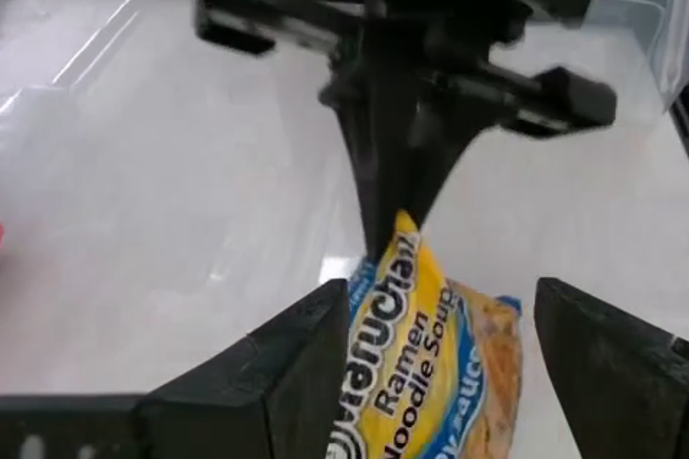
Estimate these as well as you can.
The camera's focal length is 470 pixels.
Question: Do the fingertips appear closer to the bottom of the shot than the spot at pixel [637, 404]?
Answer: no

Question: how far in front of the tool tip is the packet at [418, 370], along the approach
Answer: 4.1cm

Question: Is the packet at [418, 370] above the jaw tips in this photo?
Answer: no

